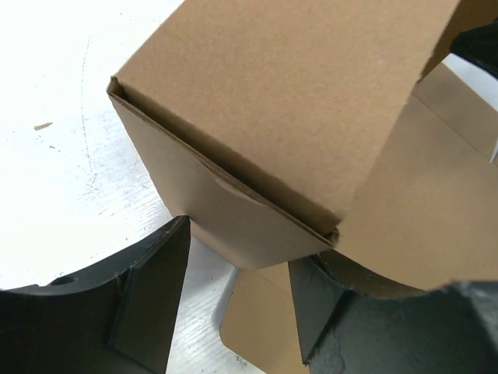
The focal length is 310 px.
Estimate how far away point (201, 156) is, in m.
0.082
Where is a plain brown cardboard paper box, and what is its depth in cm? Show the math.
Location: (278, 95)
Endpoints: (154, 34), (379, 150)
Size in pixels = sqrt((379 - 154)^2 + (150 - 34)^2) = 253 px
Actual size: about 6.5 cm
Distance from the camera = focal length * actual size / size in pixels = 310 * 6.5 / 253 = 8.0 cm
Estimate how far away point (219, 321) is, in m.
0.231
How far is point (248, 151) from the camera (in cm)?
7.0
